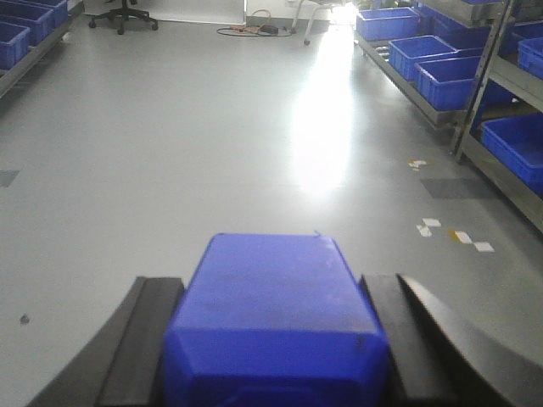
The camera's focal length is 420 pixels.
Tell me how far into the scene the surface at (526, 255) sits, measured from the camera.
1.66 m.

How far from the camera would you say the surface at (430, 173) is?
2.14 m.

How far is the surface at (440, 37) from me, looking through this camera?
2.95 m.

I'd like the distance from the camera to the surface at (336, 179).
2.05 m.

